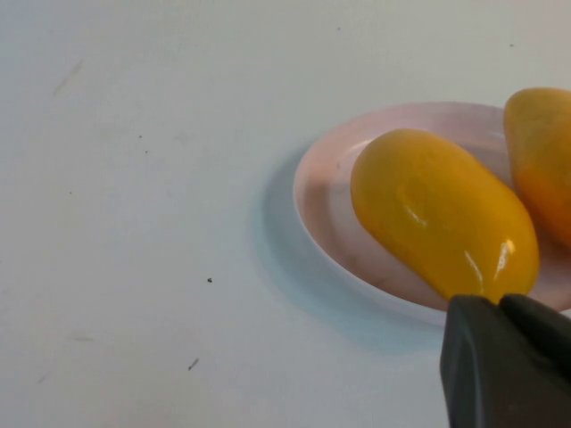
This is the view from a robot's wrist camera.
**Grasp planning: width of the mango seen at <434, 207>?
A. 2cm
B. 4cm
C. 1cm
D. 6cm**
D

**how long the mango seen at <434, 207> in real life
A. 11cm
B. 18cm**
A

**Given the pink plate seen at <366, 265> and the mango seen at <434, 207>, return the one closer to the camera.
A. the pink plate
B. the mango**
B

